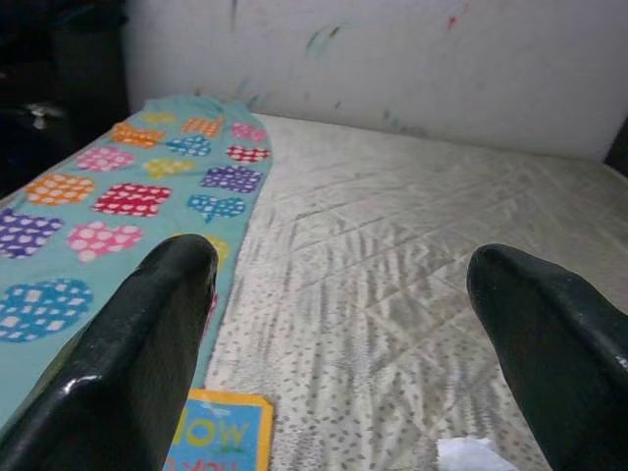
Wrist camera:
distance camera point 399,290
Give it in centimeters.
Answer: ~71.5cm
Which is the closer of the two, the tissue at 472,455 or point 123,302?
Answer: point 123,302
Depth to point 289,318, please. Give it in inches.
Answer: ~24.6in
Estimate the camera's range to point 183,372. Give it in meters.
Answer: ~0.082m
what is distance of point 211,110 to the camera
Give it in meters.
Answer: ~1.352m
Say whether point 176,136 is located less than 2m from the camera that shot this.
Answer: yes
